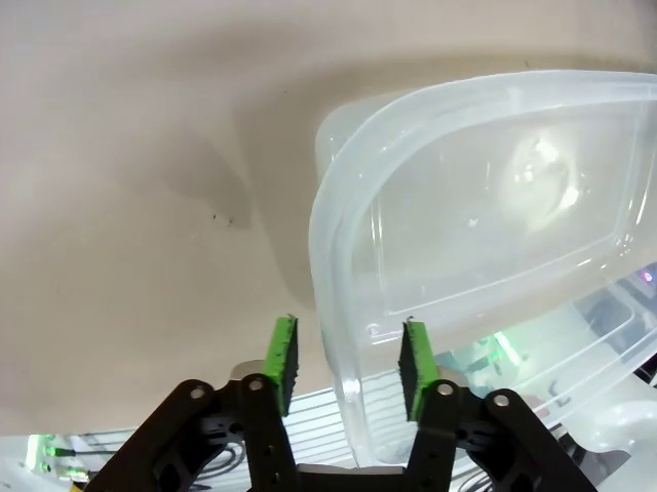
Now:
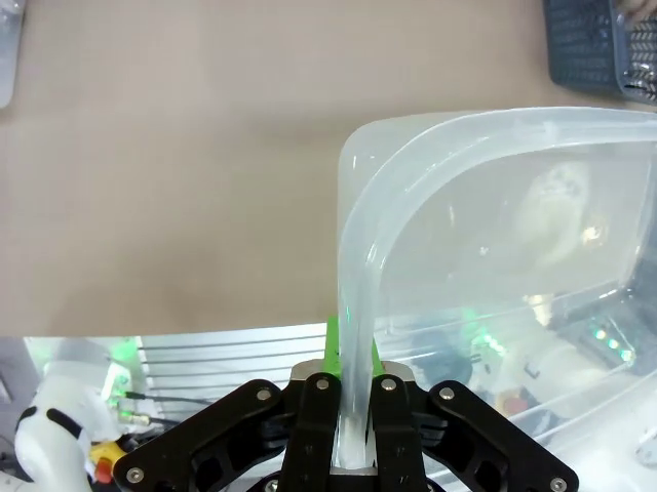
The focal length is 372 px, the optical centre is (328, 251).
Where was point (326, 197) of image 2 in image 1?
[129, 246]
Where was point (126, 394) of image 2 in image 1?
[58, 451]
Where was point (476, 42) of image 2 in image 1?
out of view
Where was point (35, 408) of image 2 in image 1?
out of view
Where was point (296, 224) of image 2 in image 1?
[97, 303]
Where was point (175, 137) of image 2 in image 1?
out of view
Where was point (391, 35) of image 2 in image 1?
out of view
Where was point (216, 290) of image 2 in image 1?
[44, 397]
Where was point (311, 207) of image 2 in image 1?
[109, 270]
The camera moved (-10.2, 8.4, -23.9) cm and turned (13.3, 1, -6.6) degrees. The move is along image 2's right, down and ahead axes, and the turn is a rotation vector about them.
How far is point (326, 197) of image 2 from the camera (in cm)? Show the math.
Match in image 1: (129, 246)
Lens distortion: too large to triangulate
Depth: about 40.2 cm
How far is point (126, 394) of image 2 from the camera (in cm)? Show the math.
Match in image 1: (58, 451)
Lens distortion: too large to triangulate
Depth: about 54.1 cm
